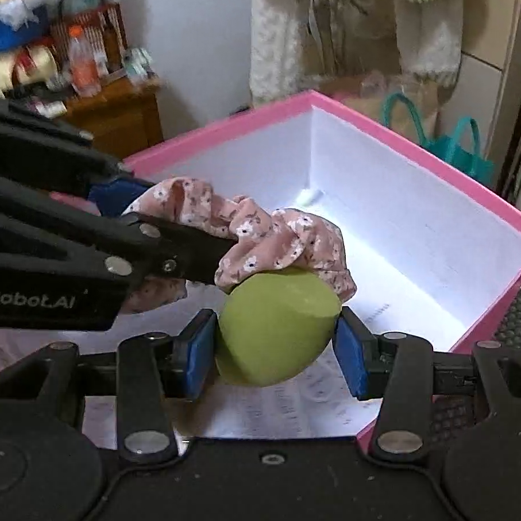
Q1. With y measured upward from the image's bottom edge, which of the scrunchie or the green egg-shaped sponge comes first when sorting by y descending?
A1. the scrunchie

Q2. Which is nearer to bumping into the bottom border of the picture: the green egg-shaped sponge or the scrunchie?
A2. the green egg-shaped sponge

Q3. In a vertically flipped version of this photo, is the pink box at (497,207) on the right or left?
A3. right

